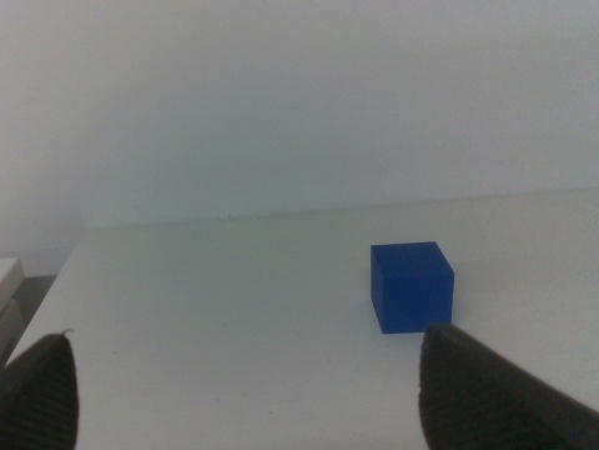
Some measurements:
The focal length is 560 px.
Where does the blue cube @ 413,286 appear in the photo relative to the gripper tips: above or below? above
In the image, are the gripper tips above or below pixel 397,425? above
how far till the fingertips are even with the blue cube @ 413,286 25.7 cm
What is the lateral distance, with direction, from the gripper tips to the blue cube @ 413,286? 12.6 cm to the right
